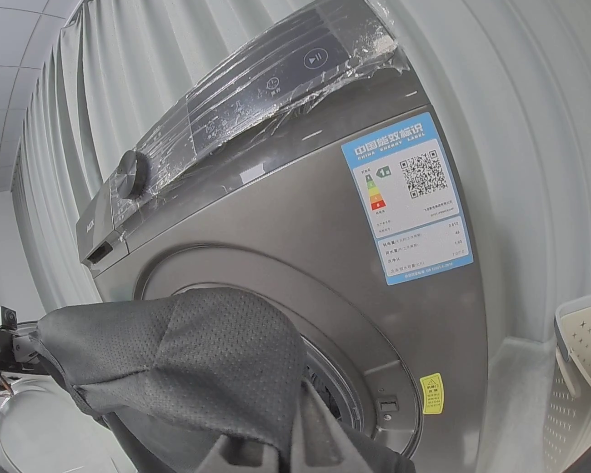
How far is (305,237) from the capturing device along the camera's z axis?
0.625 ft

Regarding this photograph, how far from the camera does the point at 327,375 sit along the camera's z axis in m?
0.21

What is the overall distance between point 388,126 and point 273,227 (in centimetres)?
11.8

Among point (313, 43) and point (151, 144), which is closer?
point (313, 43)

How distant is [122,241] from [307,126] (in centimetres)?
29.4

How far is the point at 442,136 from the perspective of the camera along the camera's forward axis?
140mm

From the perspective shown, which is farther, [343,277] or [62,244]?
[62,244]

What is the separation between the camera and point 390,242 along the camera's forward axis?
0.17 meters

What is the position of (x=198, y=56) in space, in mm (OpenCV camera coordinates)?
(-370, -729, 767)

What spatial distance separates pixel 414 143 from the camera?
147 mm

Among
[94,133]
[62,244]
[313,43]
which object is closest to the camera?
[313,43]

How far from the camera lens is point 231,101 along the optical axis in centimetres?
18.5

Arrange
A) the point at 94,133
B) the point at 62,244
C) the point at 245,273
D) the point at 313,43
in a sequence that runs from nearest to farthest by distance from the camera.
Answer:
the point at 313,43, the point at 245,273, the point at 94,133, the point at 62,244

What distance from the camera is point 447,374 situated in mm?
167

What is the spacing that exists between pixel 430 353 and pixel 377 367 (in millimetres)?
53

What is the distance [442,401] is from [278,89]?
12.00 inches

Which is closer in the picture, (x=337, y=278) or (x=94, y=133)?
(x=337, y=278)

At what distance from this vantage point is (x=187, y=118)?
209 mm

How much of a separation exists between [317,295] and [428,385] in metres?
0.14

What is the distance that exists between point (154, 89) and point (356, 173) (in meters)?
1.12

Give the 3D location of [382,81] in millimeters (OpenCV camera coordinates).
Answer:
(61, -108, 144)

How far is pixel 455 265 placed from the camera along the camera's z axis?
0.15m

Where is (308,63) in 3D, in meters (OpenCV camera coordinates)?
(0.011, -0.128, 0.153)
